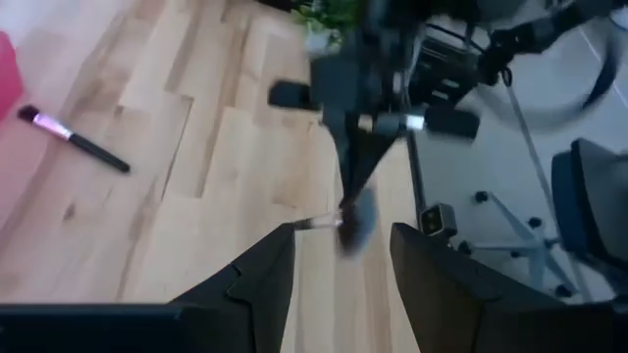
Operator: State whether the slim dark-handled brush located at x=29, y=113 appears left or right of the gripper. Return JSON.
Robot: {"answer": "left"}
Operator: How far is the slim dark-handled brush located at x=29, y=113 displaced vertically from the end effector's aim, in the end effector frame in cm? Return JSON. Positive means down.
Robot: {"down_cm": -0.4}
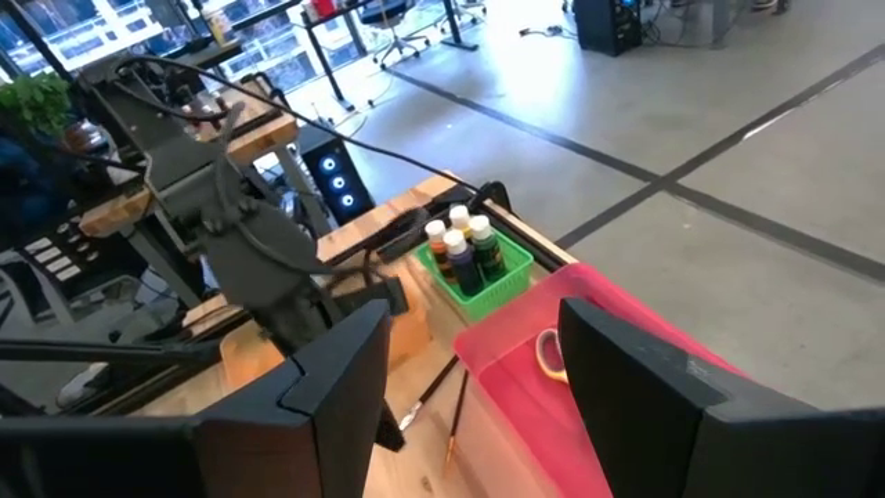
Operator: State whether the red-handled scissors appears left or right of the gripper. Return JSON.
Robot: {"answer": "right"}
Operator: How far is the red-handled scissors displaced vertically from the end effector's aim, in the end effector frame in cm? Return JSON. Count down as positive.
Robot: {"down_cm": 24.7}
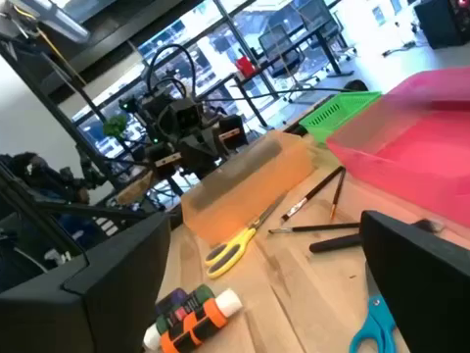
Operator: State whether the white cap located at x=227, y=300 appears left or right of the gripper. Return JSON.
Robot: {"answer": "left"}
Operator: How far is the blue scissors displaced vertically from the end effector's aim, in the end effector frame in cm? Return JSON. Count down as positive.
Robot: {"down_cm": 14.9}
